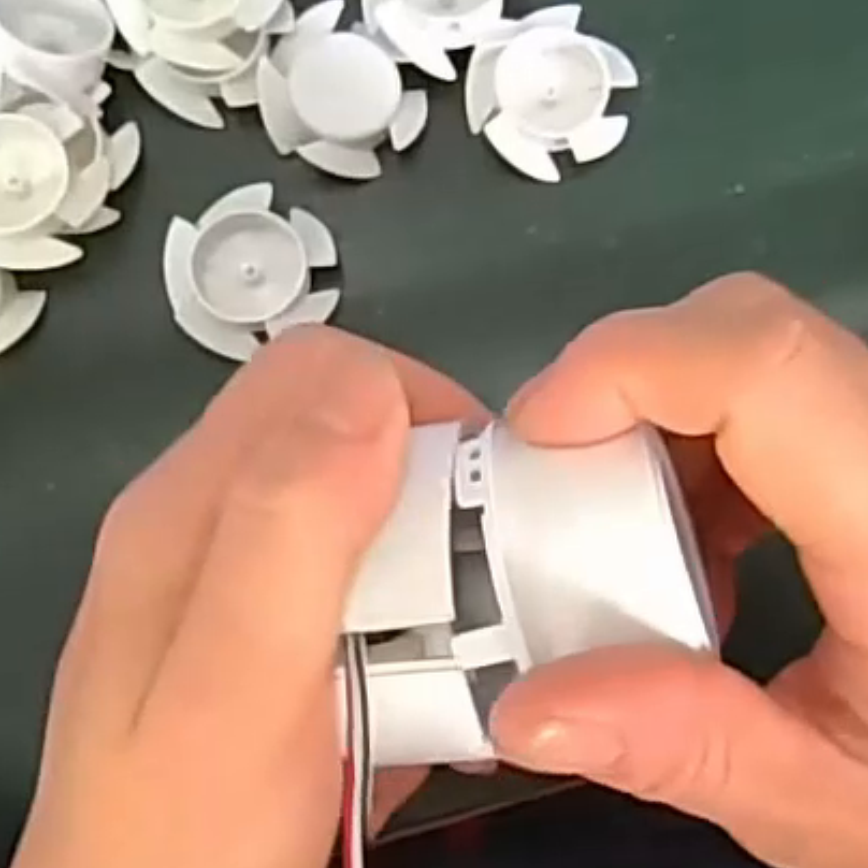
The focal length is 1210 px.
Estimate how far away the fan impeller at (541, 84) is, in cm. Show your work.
Edge pixels: (489, 29), (616, 149)
Actual size ~ 4.4 cm
Apparent size = sqrt((616 - 489)**2 + (149 - 29)**2) = 175 px
Distance from the camera = focal length * actual size / apparent size = 1210 * 4.4 / 175 = 30.4 cm
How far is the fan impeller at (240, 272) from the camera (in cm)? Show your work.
Edge pixels: (171, 310), (330, 232)
Actual size ~ 4.4 cm
Apparent size = sqrt((330 - 171)**2 + (310 - 232)**2) = 177 px
Distance from the camera = focal length * actual size / apparent size = 1210 * 4.4 / 177 = 30.1 cm
